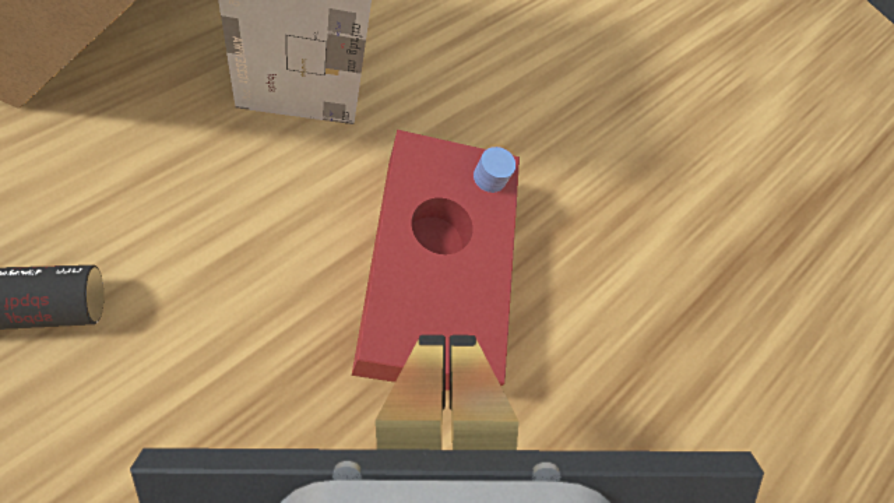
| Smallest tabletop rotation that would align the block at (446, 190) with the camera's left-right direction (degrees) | 84° |
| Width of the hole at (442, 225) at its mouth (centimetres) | 2.5 cm |
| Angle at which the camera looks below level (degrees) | 63° |
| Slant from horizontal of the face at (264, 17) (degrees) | 90° |
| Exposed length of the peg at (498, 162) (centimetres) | 1.2 cm |
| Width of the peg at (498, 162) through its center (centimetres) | 1.4 cm |
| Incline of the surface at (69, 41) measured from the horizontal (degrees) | 90° |
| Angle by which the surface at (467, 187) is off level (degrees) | 1° |
